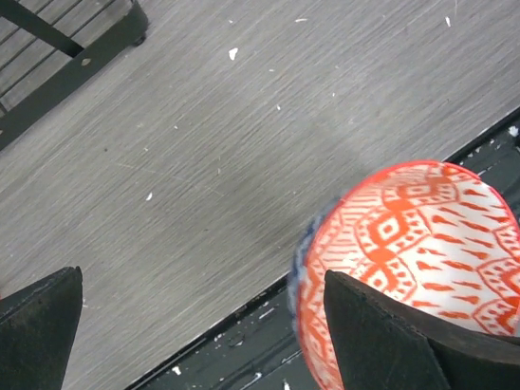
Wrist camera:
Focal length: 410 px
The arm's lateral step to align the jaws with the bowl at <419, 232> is 11 centimeters to the right.
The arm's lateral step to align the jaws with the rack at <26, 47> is 16 centimeters to the left.
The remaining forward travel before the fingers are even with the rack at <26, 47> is 28 centimeters.
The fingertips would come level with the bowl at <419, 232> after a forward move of 5 centimeters.
